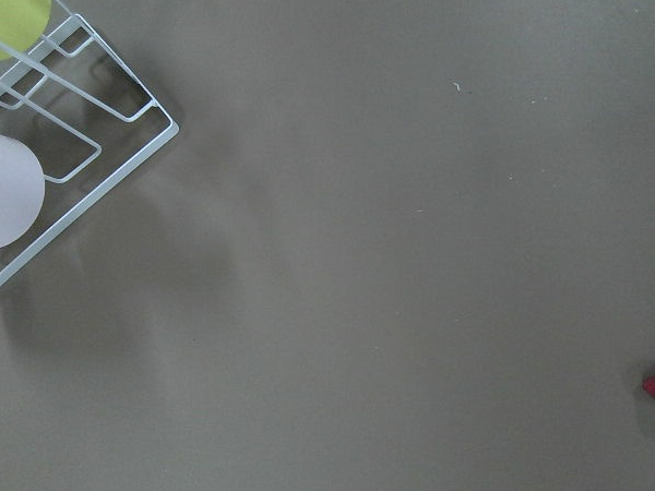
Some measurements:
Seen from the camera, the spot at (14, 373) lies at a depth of 40 centimeters.
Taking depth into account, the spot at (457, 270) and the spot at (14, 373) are 36 centimeters apart.
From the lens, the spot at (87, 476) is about 39 centimeters away.
